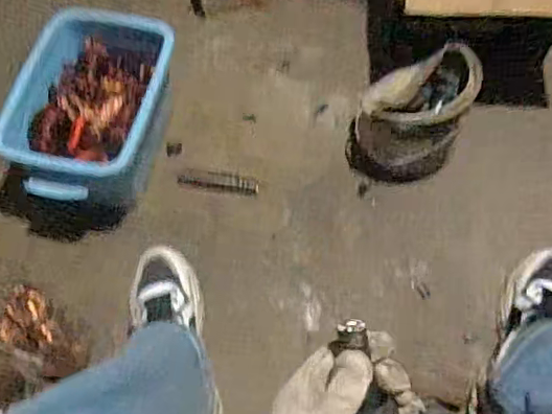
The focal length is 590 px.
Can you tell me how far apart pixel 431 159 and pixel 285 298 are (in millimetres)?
291

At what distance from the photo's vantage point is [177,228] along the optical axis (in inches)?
35.21

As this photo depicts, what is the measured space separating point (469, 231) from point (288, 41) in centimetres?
45.2

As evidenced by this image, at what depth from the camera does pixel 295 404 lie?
0.406 m

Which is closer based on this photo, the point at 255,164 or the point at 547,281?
the point at 547,281

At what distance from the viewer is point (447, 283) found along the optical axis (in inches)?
33.31

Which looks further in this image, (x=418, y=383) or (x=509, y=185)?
(x=509, y=185)

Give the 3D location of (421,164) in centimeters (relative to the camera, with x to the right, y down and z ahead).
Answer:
(21.4, -6.3, 87.0)

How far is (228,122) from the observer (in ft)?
3.188

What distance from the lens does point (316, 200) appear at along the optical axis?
2.959ft

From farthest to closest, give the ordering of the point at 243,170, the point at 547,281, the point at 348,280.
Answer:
the point at 243,170, the point at 348,280, the point at 547,281

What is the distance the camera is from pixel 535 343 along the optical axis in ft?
2.226

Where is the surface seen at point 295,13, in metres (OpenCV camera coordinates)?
(0.034, -0.346, 1.040)

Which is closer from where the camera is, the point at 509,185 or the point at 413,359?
the point at 413,359

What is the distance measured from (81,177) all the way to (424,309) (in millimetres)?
507

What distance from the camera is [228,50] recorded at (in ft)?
3.377

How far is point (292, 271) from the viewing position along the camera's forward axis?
33.70 inches

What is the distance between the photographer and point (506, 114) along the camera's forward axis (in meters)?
0.929

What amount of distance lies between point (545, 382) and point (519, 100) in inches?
18.74

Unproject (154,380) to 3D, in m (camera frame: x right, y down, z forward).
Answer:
(-0.124, 0.176, 0.603)

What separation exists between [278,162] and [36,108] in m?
0.371

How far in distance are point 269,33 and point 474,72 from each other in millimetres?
395

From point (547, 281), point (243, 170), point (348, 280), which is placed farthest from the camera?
point (243, 170)
